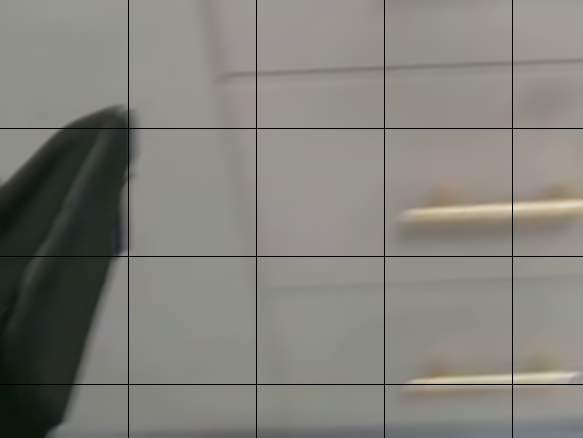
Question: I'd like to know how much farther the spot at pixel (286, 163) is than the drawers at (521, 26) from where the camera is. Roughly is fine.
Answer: The spot at pixel (286, 163) is 10 cm farther back.

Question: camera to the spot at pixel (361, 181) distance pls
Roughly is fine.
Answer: 65 cm or so.

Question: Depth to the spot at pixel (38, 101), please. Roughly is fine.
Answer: The camera is 61 cm from the spot at pixel (38, 101).

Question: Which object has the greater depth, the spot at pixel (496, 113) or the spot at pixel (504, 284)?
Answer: The spot at pixel (504, 284) is more distant.

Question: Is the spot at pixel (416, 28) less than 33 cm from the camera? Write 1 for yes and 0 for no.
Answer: 0

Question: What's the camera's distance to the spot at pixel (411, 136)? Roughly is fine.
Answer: Approximately 62 cm.

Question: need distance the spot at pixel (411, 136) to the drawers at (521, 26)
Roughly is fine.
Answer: roughly 12 cm

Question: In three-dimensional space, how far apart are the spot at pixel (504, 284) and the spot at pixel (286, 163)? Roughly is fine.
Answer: I'd say 24 cm.

